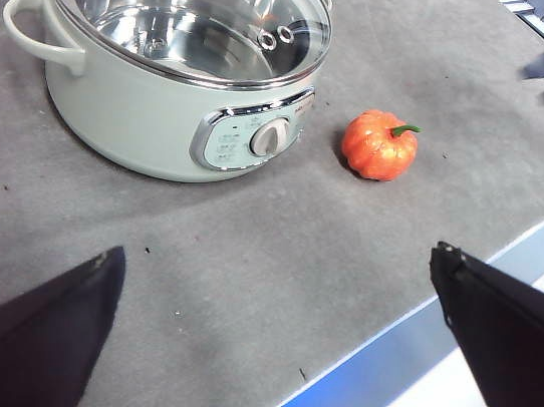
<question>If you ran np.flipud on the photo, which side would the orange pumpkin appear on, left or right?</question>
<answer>Right.</answer>
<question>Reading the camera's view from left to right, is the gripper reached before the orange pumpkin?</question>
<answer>Yes.</answer>
